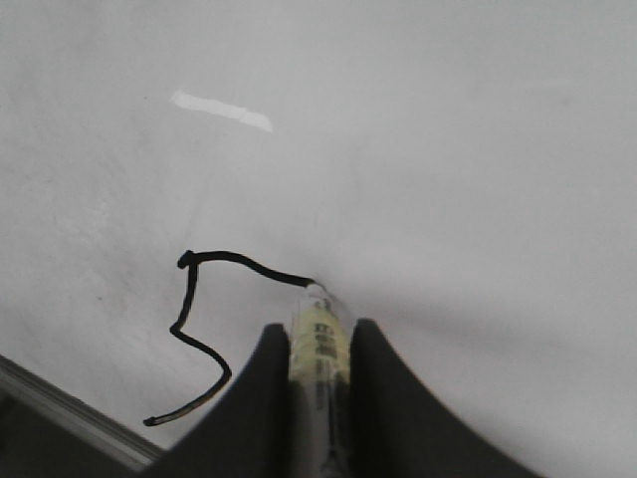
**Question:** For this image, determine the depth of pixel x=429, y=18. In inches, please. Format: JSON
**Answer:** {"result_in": 6.4}

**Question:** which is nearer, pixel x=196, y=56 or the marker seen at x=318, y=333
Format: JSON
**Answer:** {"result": "marker seen at x=318, y=333"}

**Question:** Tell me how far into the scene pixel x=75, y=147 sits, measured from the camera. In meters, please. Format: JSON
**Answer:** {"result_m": 0.233}

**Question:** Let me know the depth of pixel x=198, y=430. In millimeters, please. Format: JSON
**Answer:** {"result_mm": 73}

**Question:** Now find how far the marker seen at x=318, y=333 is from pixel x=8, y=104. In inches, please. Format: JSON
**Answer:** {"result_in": 8.4}

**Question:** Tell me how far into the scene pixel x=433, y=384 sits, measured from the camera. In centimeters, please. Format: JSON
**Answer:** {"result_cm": 18.6}

